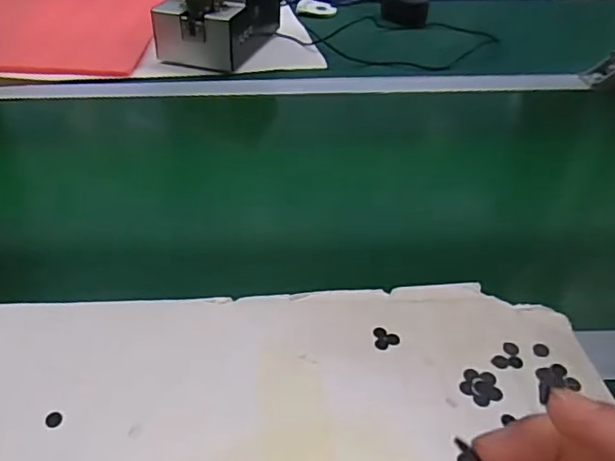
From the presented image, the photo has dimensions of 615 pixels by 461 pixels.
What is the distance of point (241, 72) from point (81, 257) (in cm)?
69.2

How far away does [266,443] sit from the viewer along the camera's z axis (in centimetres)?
34.8

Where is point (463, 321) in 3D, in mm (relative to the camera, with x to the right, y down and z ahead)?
(114, 67, 431)

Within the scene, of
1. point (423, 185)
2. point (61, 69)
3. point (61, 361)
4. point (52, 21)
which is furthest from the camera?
point (423, 185)

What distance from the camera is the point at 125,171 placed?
1235mm

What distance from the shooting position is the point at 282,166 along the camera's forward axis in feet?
4.285

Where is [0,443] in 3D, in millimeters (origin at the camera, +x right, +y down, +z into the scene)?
(-192, 134, 327)

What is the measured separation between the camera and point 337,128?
4.151 ft

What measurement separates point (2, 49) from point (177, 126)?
1.595 ft

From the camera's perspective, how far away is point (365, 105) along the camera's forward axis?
1240mm

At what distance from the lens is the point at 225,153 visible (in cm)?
128.7

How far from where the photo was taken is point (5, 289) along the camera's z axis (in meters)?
1.127

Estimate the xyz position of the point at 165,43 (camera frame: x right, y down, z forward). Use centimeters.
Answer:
(-20.7, -27.3, 76.8)

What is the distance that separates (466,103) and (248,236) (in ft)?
1.875

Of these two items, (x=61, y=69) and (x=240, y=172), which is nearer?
(x=61, y=69)

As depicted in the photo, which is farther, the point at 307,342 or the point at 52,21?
the point at 52,21

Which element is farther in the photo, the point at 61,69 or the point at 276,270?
the point at 276,270

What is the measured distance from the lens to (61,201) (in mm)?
1179

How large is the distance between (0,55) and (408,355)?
2.448ft

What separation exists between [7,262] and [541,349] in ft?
3.542

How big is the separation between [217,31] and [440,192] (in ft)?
2.174

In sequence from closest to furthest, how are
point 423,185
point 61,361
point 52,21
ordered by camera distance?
point 61,361
point 52,21
point 423,185

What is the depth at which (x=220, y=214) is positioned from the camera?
4.332 feet
